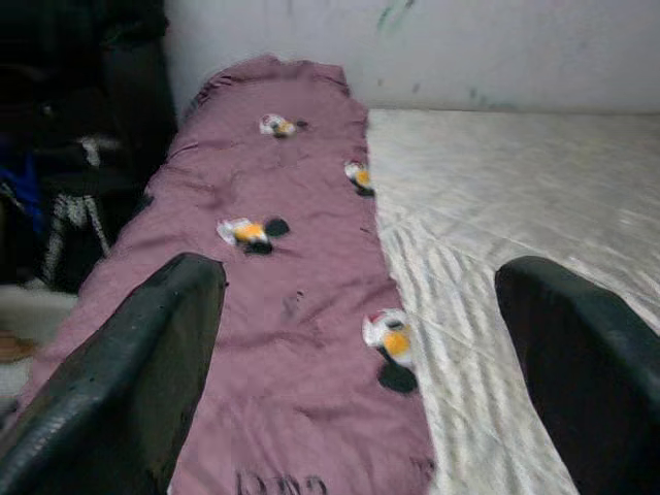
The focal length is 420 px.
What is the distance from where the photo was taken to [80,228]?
110.4 cm

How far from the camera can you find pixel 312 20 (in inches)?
49.02

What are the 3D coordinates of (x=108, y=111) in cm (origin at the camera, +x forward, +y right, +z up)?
(103.9, -55.0, 32.7)

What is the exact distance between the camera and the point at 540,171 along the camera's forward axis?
1.04 m

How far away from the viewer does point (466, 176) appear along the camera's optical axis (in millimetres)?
1008

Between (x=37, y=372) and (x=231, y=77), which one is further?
(x=231, y=77)

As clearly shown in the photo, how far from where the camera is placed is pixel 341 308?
24.30 inches

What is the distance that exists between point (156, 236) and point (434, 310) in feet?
1.66

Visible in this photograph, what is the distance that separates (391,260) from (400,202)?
20.0 cm

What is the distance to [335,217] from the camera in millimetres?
820

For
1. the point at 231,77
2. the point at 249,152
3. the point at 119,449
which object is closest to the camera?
the point at 119,449

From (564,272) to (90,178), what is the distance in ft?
4.05

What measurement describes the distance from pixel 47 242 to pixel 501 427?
1.17 metres

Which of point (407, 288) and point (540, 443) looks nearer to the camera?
point (540, 443)

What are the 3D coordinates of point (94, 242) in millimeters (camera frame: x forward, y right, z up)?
(1131, -637, 3)

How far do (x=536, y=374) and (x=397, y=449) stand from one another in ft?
1.35

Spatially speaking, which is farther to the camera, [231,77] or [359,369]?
[231,77]

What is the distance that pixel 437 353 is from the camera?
0.59 m

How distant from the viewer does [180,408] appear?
77 mm

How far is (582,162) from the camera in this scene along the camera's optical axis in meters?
1.08

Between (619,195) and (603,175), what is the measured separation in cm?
9.8

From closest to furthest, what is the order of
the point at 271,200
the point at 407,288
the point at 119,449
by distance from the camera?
the point at 119,449
the point at 407,288
the point at 271,200

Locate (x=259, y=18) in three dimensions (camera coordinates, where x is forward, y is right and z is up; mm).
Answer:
(1240, -212, 667)
